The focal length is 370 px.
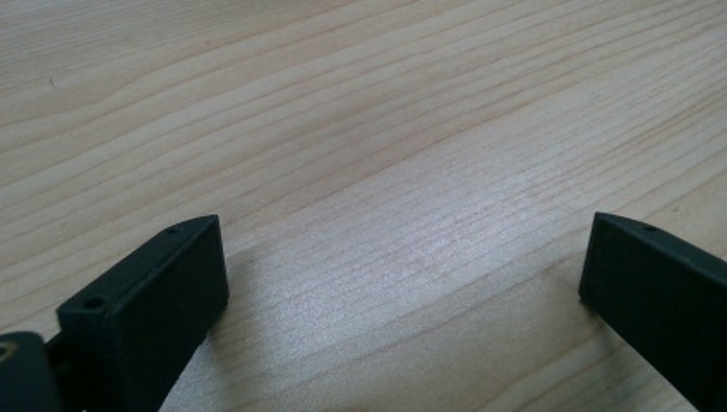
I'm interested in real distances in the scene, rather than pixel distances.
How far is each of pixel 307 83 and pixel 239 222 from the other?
2.45 inches

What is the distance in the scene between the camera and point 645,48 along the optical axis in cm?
15.8

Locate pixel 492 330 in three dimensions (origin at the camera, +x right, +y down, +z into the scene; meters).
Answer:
(0.038, 0.037, 0.109)

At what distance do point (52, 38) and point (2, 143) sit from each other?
60 mm

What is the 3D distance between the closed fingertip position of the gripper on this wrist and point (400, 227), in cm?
1.1

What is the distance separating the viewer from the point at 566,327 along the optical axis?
0.359 ft

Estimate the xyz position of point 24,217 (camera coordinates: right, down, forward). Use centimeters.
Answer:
(-11.8, 0.4, 12.9)

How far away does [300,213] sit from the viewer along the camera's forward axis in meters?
0.127

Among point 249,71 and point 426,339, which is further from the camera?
point 249,71

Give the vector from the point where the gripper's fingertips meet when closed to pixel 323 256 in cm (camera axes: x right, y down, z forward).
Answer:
(-2.3, 0.9, 0.7)

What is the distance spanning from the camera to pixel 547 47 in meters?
0.160

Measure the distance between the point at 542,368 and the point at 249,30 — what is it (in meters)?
0.171

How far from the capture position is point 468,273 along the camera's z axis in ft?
0.384

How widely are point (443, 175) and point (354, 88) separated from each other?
50 millimetres

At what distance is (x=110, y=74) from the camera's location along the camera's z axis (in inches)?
6.24

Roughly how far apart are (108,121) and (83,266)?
61 millimetres

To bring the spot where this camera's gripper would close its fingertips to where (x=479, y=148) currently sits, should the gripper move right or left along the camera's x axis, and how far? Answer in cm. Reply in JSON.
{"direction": "right", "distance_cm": 3.3}

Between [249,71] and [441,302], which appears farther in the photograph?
[249,71]

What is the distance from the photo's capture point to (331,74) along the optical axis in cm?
15.0

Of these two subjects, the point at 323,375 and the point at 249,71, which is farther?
the point at 249,71

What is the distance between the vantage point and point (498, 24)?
163 millimetres

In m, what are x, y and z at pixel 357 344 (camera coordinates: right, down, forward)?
(-0.002, 0.040, 0.108)

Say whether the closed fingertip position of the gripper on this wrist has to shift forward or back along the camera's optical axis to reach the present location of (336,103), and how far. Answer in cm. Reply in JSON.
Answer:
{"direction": "forward", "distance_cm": 2.9}

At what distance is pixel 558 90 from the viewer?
150 millimetres

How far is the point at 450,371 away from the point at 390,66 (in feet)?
0.377
